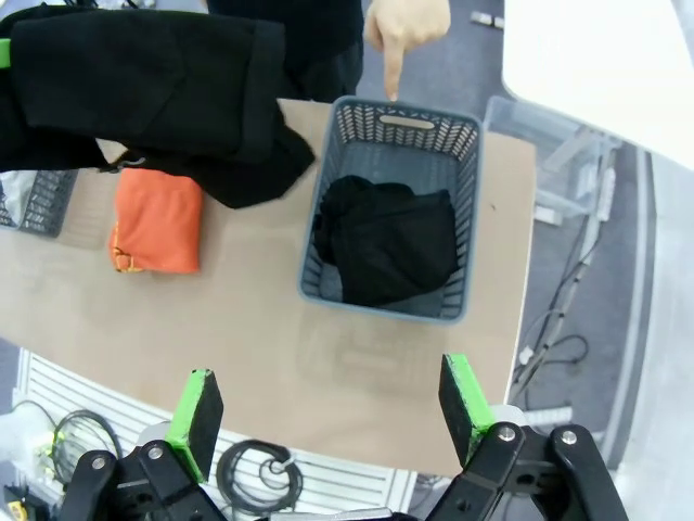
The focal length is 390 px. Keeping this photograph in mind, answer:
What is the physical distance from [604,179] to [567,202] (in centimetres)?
30.2

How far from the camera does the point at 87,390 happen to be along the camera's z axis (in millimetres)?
772

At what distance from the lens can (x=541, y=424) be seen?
1.358m

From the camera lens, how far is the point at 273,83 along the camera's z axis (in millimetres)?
281

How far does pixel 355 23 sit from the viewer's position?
75.6 centimetres

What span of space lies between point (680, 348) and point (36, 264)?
2061mm

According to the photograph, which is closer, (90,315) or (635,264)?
(90,315)

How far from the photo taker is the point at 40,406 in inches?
30.13

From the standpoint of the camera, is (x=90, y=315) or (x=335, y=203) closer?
(x=335, y=203)

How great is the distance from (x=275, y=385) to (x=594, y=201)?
1533mm

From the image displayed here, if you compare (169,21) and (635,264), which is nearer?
(169,21)

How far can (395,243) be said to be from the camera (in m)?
0.516

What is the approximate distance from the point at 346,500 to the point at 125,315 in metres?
0.564

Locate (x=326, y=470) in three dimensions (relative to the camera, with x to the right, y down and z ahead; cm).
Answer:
(-3.9, 39.8, 71.9)

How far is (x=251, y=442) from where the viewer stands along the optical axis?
2.396ft

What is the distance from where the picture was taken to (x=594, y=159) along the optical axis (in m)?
1.458

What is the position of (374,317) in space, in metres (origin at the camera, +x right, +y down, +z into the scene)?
(0.044, 0.074, 0.619)

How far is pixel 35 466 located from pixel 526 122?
2.058m

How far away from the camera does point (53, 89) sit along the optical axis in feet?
0.620

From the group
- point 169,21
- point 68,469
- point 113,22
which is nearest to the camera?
point 113,22

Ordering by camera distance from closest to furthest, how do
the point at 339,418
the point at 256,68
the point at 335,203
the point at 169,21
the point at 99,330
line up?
the point at 169,21
the point at 256,68
the point at 335,203
the point at 339,418
the point at 99,330

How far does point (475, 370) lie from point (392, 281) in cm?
21.3

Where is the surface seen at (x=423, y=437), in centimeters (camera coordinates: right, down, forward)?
(12.3, 26.8, 58.7)
